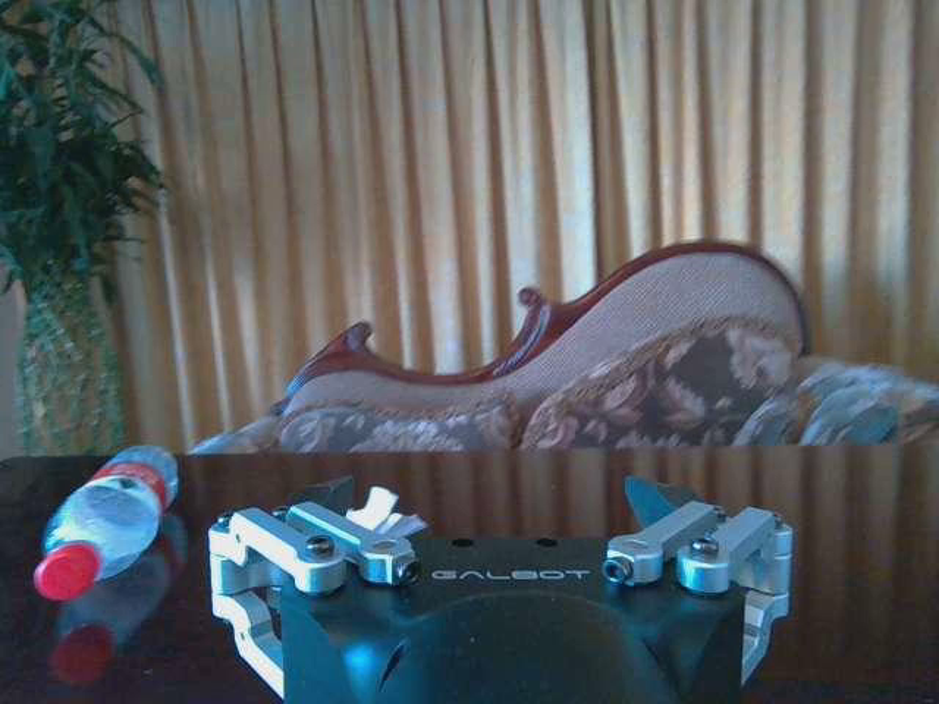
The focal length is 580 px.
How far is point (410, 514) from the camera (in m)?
0.49
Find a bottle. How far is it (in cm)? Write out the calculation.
Pixel: (106, 524)
Edges: (74, 493), (137, 555)
Size in the image = √((137 − 74)² + (555 − 493)²) = 88 px
Real size ≈ 6.6 cm
Depth = focal length × real size / size in the image = 580 × 6.6 / 88 = 43.5 cm
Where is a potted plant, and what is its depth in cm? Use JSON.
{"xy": [74, 176], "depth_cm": 180.1}
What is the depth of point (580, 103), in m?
2.18
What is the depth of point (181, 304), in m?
2.57
